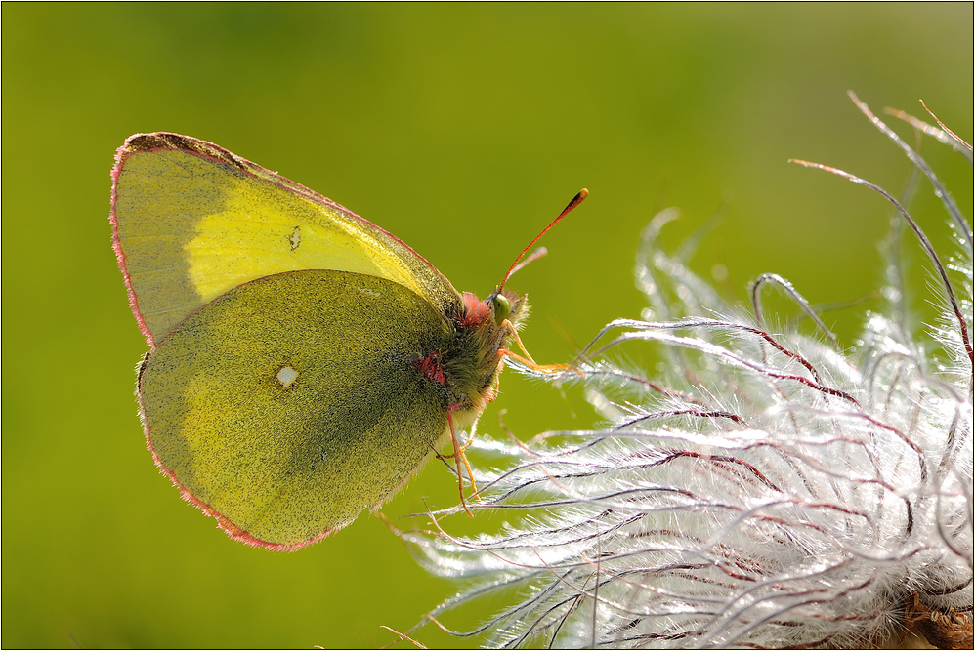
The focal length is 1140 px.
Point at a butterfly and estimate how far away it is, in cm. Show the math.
Location: (293, 344)
Edge pixels: (113, 176), (465, 504)
Apparent size = √((465 − 113)² + (504 − 176)²) = 481 px
Actual size ≈ 3.2 cm
Depth = focal length × actual size ÷ apparent size = 1140 × 3.2 ÷ 481 = 7.6 cm
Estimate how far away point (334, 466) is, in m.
0.076
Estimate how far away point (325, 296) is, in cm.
7.7
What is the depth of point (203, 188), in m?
0.074
